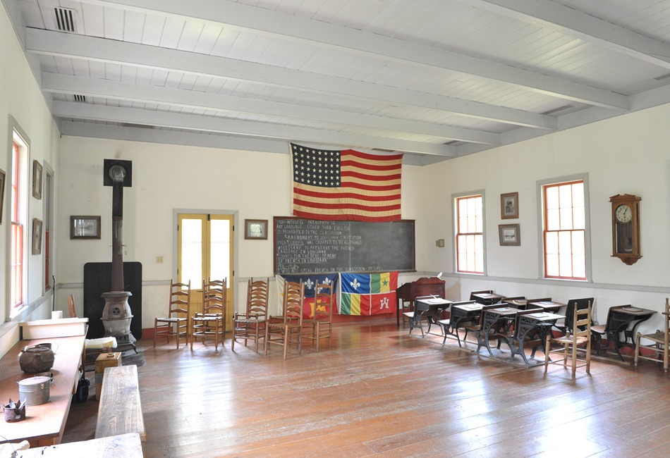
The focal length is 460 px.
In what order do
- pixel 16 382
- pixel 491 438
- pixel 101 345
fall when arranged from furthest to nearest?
pixel 101 345
pixel 491 438
pixel 16 382

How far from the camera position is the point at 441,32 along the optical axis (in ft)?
14.7

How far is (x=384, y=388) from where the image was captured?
5.00 meters

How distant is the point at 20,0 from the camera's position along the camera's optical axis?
391cm

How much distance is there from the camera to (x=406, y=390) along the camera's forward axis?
4.95m

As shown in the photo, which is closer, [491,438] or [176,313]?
[491,438]

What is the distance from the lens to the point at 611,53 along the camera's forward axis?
16.6 feet

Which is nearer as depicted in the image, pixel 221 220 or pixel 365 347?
pixel 365 347

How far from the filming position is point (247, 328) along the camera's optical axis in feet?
24.1

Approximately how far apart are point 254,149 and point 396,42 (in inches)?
178

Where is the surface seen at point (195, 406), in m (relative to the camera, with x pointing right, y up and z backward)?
(-1.35, -1.72, -4.49)

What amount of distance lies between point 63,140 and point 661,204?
8711 millimetres

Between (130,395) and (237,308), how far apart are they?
482cm

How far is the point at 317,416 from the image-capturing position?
4195mm

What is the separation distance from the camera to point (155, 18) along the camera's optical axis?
13.7ft

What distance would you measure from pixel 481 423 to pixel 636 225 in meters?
4.00

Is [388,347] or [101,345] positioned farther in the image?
[388,347]

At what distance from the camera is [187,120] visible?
7141 mm

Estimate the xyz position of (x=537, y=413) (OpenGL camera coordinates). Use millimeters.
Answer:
(1836, -1682, -4211)

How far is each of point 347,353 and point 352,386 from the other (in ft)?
5.09

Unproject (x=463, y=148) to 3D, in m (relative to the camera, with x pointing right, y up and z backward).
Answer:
(2.56, 1.61, -9.22)

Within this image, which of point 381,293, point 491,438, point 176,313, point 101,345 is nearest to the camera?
point 491,438

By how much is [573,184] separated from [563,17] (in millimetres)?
3913
